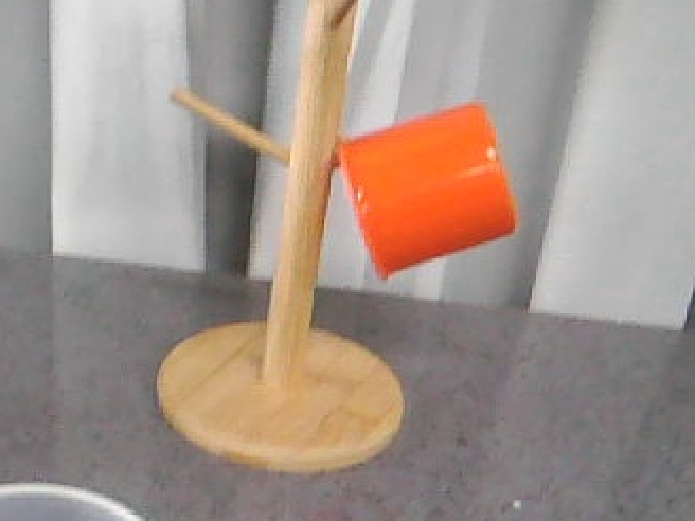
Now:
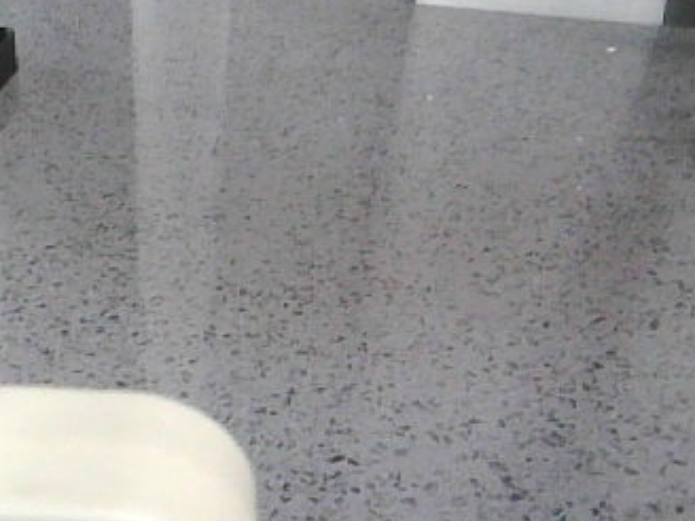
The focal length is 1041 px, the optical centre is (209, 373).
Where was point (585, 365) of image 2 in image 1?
hidden
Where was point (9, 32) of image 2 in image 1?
out of view
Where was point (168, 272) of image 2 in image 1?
out of view
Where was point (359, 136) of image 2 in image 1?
out of view
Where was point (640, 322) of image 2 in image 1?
hidden
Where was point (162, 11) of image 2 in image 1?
out of view
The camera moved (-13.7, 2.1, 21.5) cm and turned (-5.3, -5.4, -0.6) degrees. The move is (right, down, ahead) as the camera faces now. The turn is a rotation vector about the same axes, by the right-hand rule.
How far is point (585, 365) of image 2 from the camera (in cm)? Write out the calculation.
In image 1: hidden, so can't triangulate
Estimated depth: about 25.7 cm
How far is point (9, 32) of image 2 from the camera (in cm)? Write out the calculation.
In image 1: out of view, so can't triangulate
Estimated depth: about 39.2 cm
